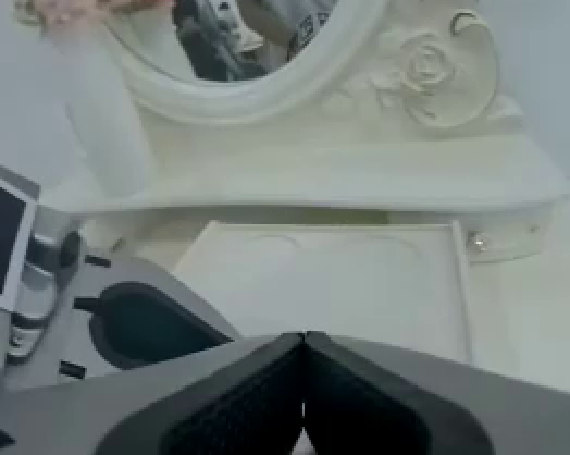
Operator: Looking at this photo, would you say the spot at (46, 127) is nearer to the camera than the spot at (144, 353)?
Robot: No.
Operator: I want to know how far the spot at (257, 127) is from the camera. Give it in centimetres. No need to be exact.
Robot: Roughly 42 cm.
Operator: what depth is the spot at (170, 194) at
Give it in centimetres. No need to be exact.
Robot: Roughly 41 cm.
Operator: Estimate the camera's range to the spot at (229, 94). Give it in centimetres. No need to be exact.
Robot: Roughly 40 cm.
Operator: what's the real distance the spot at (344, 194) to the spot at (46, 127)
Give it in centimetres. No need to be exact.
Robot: Roughly 66 cm.
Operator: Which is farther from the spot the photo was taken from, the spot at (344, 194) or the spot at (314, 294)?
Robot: The spot at (344, 194).
